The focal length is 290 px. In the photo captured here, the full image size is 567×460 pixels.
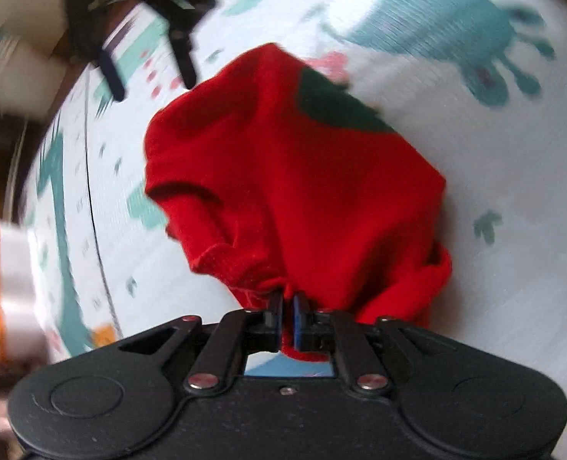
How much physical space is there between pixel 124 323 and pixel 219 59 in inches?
13.69

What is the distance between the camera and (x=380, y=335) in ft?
0.275

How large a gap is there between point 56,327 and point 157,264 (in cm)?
42.1

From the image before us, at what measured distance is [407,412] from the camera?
1.76 inches

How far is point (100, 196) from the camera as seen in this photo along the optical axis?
37.7 cm

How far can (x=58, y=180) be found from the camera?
510mm

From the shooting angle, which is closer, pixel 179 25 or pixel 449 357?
pixel 449 357

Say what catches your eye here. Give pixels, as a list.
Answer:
- red knit sweater (287, 184)

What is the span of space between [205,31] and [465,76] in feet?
1.107

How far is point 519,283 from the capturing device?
0.140 meters

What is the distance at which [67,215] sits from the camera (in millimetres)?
448

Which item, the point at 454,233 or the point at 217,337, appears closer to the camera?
the point at 217,337

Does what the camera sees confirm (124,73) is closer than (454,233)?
No

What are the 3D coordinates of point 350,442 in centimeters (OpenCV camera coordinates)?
(1.2, 3.9, 4.0)

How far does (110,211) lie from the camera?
13.99 inches

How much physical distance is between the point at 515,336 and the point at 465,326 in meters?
0.041

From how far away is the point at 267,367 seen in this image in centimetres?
21.3

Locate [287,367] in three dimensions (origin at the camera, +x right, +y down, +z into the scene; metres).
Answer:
(0.002, 0.107, 0.205)
